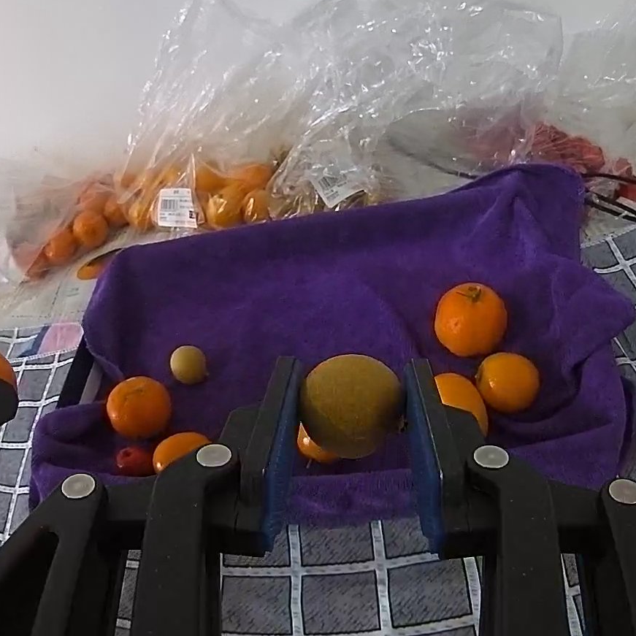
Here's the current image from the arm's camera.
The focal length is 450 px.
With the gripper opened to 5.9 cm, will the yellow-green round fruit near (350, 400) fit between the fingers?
Yes.

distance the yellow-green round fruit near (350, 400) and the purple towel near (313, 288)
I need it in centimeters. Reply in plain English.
I'd say 22.1 cm.

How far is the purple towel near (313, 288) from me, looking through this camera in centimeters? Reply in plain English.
Its depth is about 32.3 cm.

